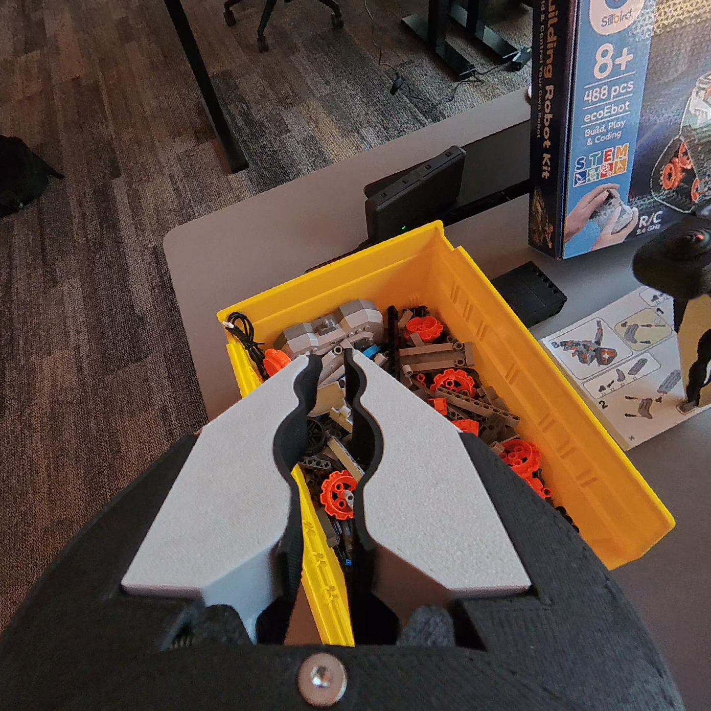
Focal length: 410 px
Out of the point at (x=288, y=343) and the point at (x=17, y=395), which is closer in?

point at (x=288, y=343)

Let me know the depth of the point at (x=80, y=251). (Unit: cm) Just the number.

162.5

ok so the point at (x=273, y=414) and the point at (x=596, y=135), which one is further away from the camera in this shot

point at (x=596, y=135)

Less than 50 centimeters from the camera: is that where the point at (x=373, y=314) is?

Yes

